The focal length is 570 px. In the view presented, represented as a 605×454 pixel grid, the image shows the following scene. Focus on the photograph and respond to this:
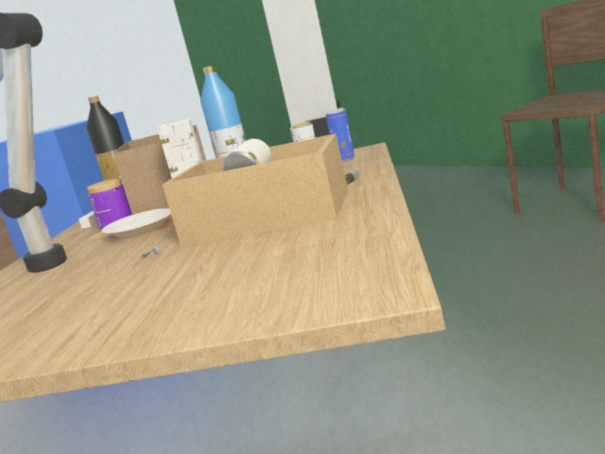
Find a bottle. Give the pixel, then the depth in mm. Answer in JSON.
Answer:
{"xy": [220, 114], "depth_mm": 1439}

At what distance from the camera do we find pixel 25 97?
3.375 ft

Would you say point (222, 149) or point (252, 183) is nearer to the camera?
point (252, 183)

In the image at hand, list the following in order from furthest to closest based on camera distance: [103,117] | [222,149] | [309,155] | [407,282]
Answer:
[103,117] → [222,149] → [309,155] → [407,282]

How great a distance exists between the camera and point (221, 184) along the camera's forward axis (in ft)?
3.33

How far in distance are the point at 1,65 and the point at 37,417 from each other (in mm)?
1221

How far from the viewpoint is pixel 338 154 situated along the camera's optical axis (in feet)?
3.75

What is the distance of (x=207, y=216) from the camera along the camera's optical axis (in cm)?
103.9

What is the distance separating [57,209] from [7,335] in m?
2.05

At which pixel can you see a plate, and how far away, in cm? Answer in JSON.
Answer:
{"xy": [138, 221], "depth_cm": 131.8}

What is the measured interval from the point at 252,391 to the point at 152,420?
299mm

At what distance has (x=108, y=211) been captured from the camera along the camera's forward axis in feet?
4.38

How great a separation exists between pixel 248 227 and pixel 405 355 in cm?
84.8

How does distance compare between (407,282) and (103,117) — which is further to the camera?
(103,117)

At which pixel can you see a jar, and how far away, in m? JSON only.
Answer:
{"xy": [109, 201], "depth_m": 1.332}

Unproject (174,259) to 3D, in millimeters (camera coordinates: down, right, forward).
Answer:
(57, -223, 994)

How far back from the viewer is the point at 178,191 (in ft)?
3.39

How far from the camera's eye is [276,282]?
0.78 meters

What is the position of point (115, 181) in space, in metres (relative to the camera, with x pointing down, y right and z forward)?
(-0.108, -0.440, 1.345)

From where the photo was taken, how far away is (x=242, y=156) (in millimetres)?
1020

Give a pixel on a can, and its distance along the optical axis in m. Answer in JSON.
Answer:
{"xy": [342, 131], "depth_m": 1.478}
